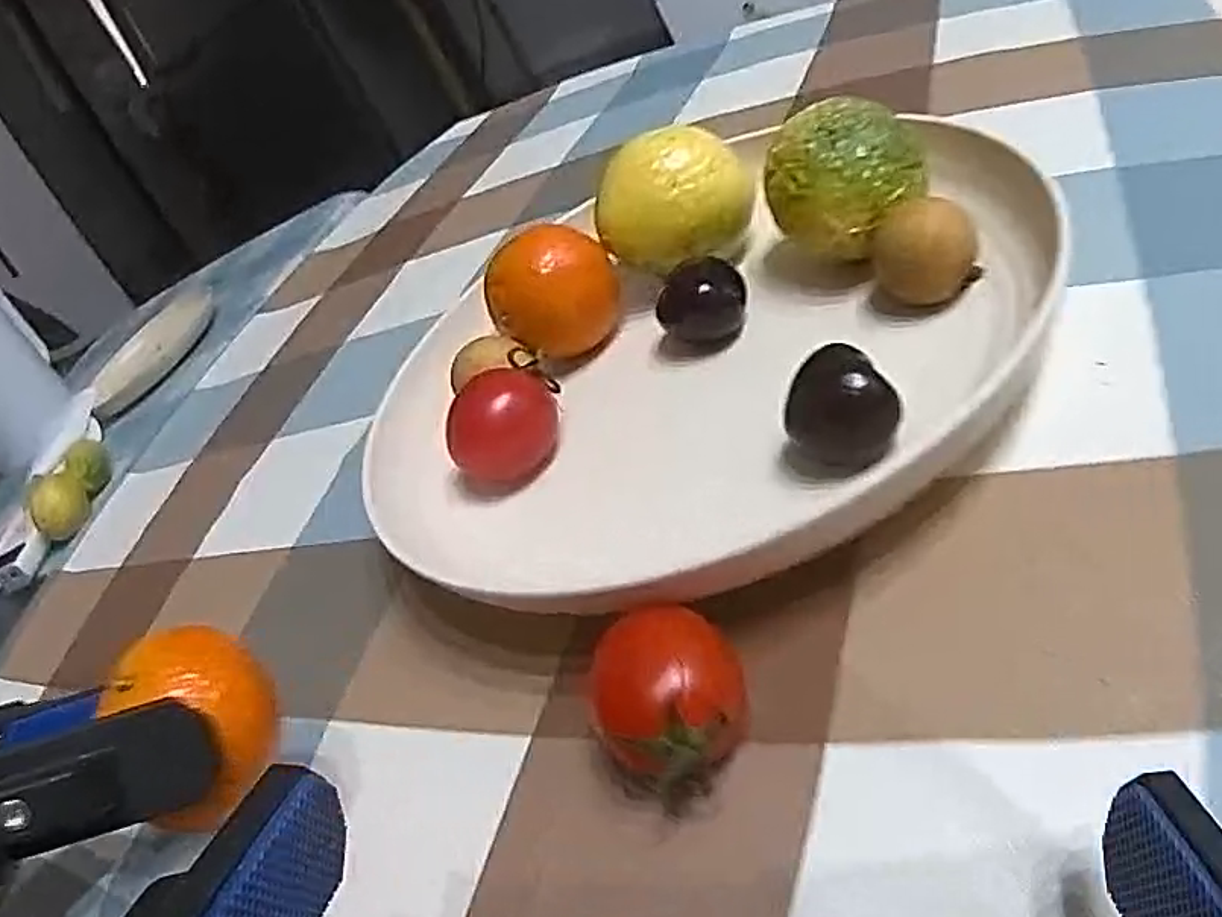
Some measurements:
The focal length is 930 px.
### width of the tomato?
3.2 centimetres

